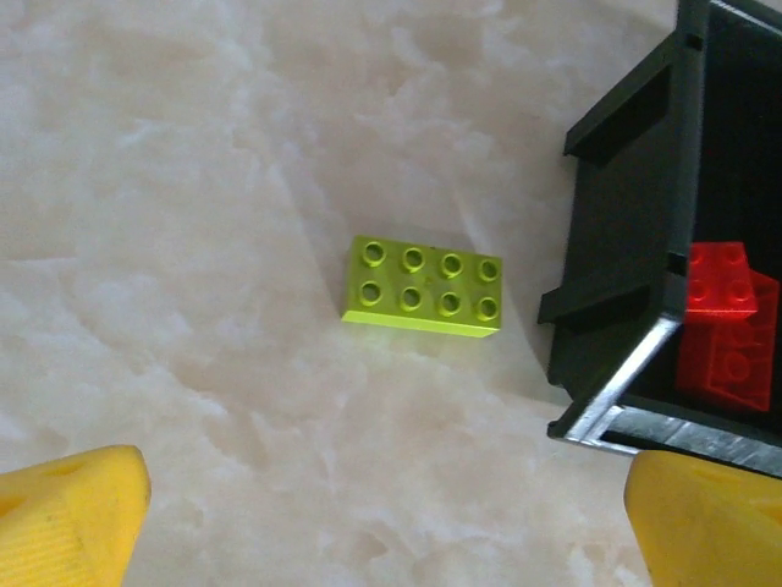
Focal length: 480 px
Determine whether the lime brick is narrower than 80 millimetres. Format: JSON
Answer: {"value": true}
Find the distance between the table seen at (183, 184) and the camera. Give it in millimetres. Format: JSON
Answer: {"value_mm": 200}
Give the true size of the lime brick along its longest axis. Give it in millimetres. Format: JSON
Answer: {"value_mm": 64}
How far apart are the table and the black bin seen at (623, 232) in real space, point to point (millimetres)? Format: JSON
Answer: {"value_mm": 179}
